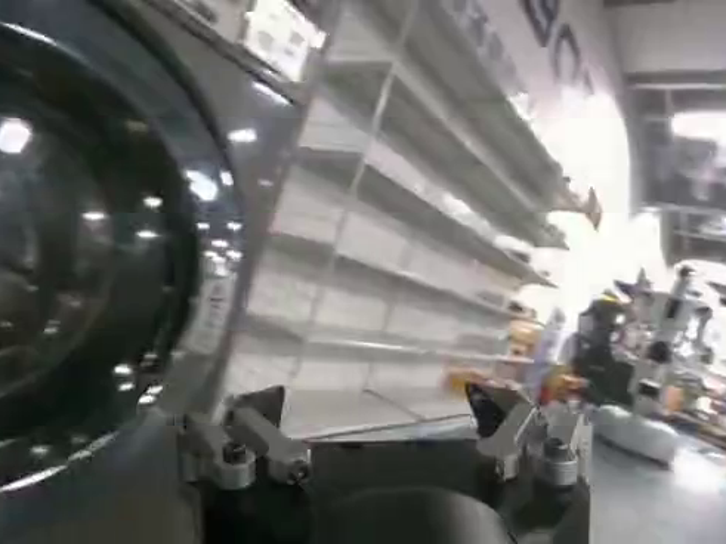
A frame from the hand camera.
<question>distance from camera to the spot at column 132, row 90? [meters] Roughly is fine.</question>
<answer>about 0.50 meters</answer>
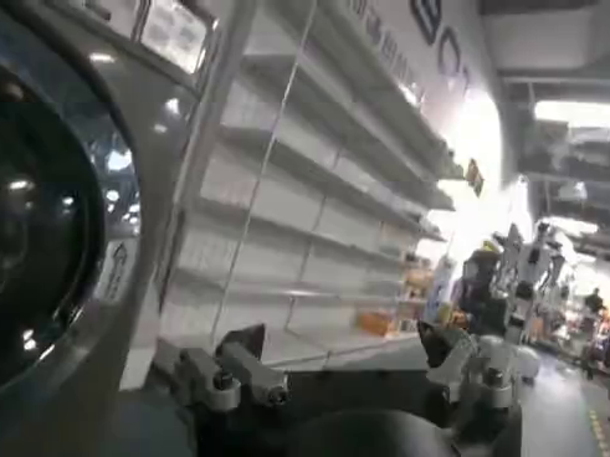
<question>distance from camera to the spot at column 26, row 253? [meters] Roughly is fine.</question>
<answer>about 0.59 meters</answer>
